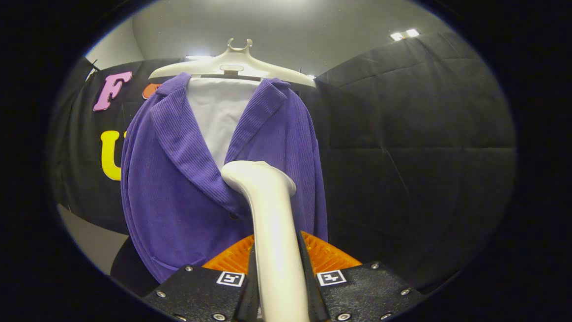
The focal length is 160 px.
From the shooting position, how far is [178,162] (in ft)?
0.575

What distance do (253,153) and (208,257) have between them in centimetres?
21.0

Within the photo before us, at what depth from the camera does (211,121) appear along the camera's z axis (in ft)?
0.747

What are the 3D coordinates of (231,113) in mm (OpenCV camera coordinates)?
(-87, -87, 238)

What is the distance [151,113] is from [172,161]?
0.098 metres

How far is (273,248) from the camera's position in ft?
0.296

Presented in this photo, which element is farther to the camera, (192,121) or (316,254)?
(192,121)

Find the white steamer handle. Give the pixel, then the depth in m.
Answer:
(276, 255), 0.085 m

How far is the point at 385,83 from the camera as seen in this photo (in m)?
0.520

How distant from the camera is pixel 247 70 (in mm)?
271

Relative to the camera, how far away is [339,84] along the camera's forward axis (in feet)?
2.491

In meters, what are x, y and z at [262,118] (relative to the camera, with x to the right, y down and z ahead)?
(-0.034, -0.071, 0.227)

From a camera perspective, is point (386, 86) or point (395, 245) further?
point (386, 86)

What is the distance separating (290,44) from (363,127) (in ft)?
7.148

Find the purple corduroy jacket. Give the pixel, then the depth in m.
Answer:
[178, 197], 0.189 m

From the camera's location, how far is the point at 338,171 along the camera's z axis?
765 millimetres

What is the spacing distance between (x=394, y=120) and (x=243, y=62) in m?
0.566

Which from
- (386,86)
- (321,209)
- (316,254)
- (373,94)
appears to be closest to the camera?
(316,254)

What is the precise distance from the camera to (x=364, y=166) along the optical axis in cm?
63.4
